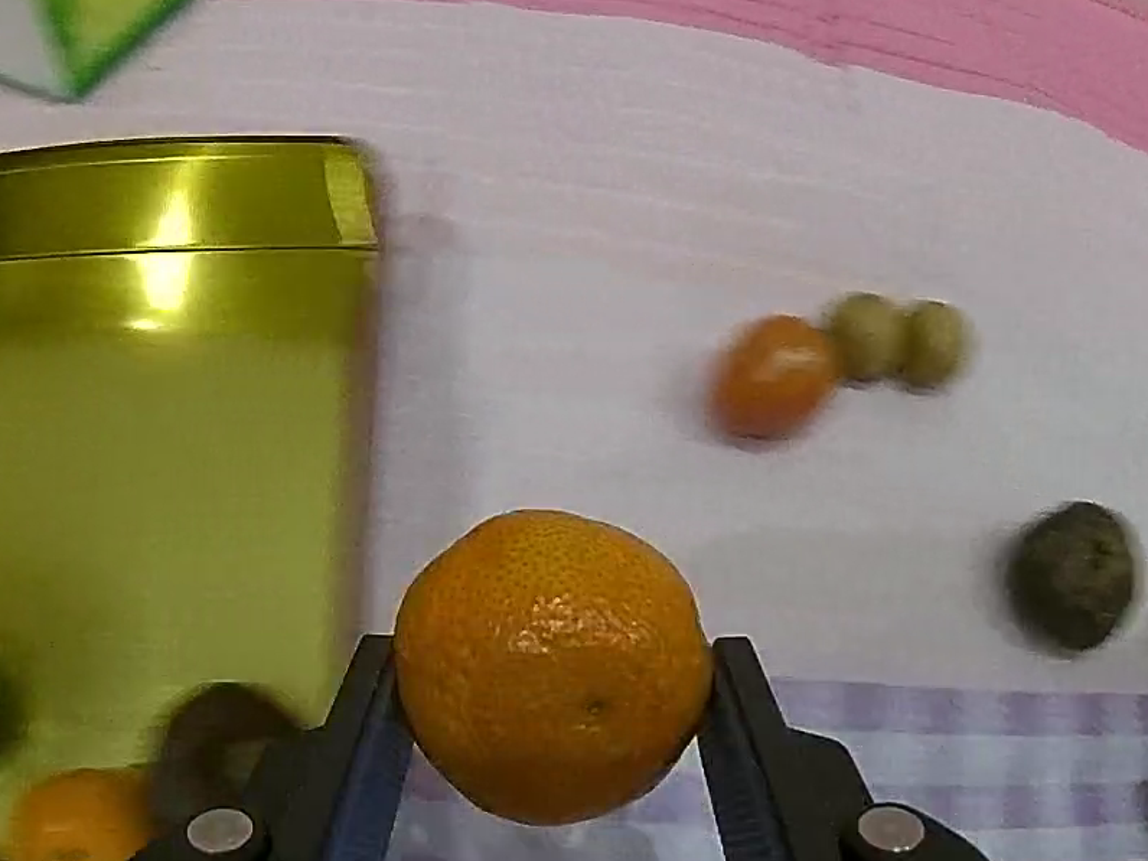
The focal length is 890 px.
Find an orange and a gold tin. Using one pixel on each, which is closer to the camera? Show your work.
Orange: pixel (553, 667), depth ≈ 9.9 cm
Gold tin: pixel (42, 204), depth ≈ 22.8 cm
Comparison: 9.9 < 22.8
Closer: orange
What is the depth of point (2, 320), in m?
0.239
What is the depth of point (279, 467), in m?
0.227
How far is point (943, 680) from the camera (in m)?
0.217
